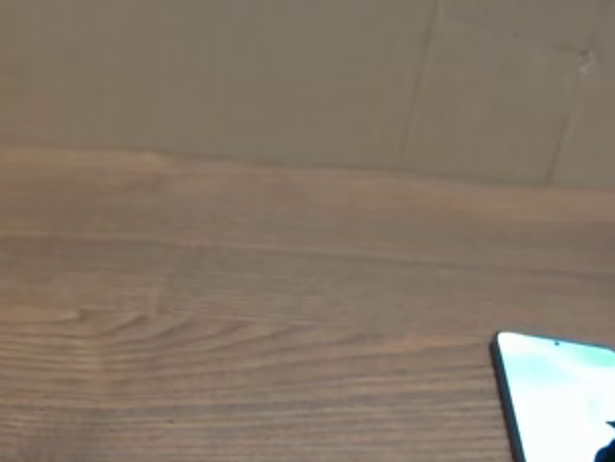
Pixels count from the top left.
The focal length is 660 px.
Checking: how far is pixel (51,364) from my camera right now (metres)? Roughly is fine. About 0.35 m
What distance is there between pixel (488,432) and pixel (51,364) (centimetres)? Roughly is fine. About 24 cm
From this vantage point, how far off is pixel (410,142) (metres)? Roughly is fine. About 0.64 m
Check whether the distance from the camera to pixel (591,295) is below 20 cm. No
